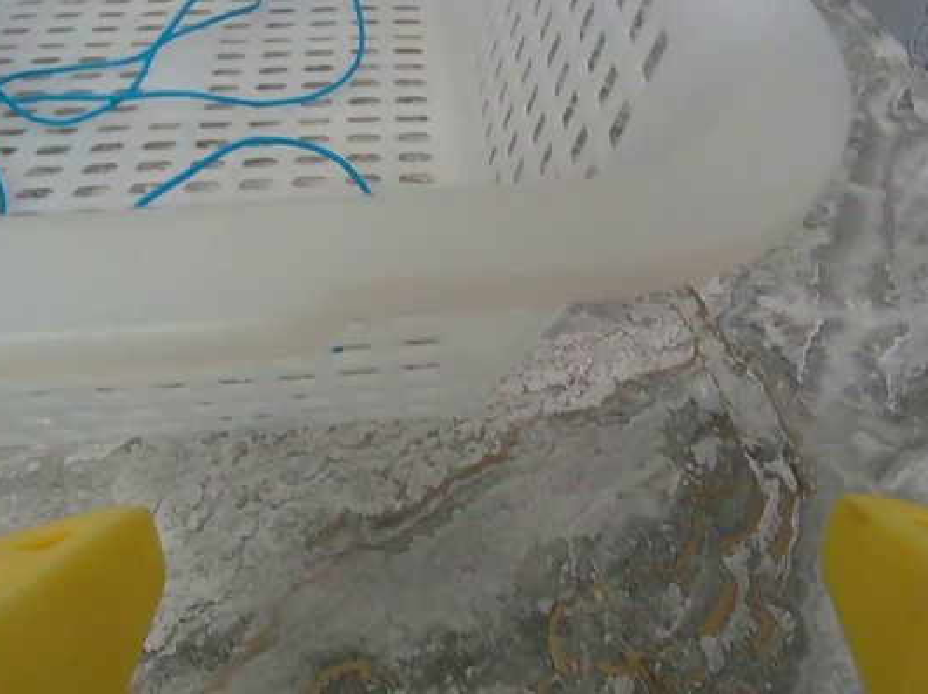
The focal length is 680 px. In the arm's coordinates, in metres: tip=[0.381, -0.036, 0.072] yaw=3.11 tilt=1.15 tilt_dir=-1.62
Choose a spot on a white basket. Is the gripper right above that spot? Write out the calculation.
White basket: at (657, 190)
Where the gripper would land: (482, 634)
Error right in the image ≈ 0.015 m
Error up in the image ≈ 0.015 m
Image right, in the arm's axes = (cos(yaw), sin(yaw)) = (cos(3.11), sin(3.11)) = (-1.000, 0.032)
Image up, in the arm's axes = (-sin(yaw), cos(yaw)) = (-0.032, -1.000)
Move = error right × image right + error up × image up = 0.015 × (-1.000, 0.032) + 0.015 × (-0.032, -1.000) = (-0.015, -0.015) m
New position = tip + move = (0.381, -0.036) + (-0.015, -0.015) = (0.366, -0.051) m
Distance to move = √((-0.015)² + (-0.015)²) = 0.021 m
Lined up (within 0.02 m)? 0.021 ≥ 0.02, so no
